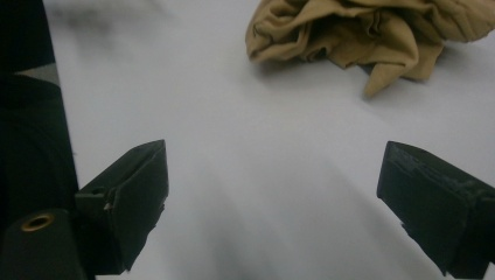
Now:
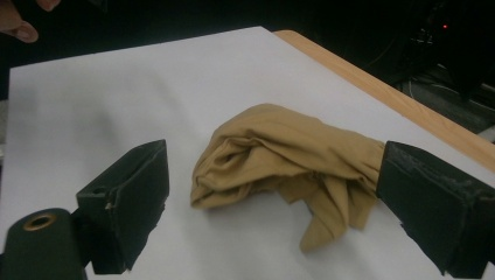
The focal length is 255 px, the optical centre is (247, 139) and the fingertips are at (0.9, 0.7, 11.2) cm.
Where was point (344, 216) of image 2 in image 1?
[414, 49]
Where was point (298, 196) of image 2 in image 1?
[353, 59]
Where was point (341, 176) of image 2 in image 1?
[409, 8]
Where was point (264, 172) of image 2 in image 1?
[325, 10]
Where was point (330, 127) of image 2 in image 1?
out of view
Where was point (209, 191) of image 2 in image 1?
[266, 43]
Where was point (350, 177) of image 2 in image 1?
[420, 8]
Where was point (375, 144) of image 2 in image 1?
out of view
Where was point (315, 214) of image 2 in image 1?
[378, 62]
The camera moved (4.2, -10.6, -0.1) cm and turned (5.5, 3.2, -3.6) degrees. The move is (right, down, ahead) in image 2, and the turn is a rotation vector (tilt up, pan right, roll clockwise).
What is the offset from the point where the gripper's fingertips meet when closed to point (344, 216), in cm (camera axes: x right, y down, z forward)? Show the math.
Same point in image 1: (414, 49)
Lens distortion: small
Corrected for the turn = (414, 49) rotated by (-5.5, -3.2, 3.6) degrees = (395, 88)
Disparity in y = 88 − 216 = -128 px
Pixels from centre = 88 − 139 = -51 px
Depth = (focal length × move down − pixels from centre × move ahead) ÷ disparity = (255 × (-10.6) − (-51) × (-0.1)) ÷ (-128) = (-2703 − 5.1) ÷ (-128) = -2708.1 ÷ (-128) = 21.2 cm
Right of the camera = (x − centre x) × depth ÷ focal length = (344 − 247) × 21.2 ÷ 255 = 8.1 cm
Down from the camera = (y − centre y) × depth ÷ focal length = (216 − 139) × 21.2 ÷ 255 = 6.4 cm
From the fingertips = (right, down, depth) − fingertips = (8.1, 6.4, 21.2) − (0.9, 0.7, 11.2) = (7.2, 5.7, 10.0) cm
Between the fingers? no
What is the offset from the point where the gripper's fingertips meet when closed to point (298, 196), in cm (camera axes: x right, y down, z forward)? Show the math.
Same point in image 1: (353, 59)
Lens distortion: small
Corrected for the turn = (353, 59) rotated by (-5.5, -3.2, 3.6) degrees = (338, 93)
Disparity in y = 93 − 196 = -103 px
Pixels from centre = 93 − 139 = -46 px
Depth = (focal length × move down − pixels from centre × move ahead) ÷ disparity = (255 × (-10.6) − (-46) × (-0.1)) ÷ (-103) = (-2703 − 4.6) ÷ (-103) = -2707.6 ÷ (-103) = 26.3 cm
Right of the camera = (x − centre x) × depth ÷ focal length = (298 − 247) × 26.3 ÷ 255 = 5.3 cm
Down from the camera = (y − centre y) × depth ÷ focal length = (196 − 139) × 26.3 ÷ 255 = 5.9 cm
From the fingertips = (right, down, depth) − fingertips = (5.3, 5.9, 26.3) − (0.9, 0.7, 11.2) = (4.4, 5.2, 15.1) cm
Between the fingers? no
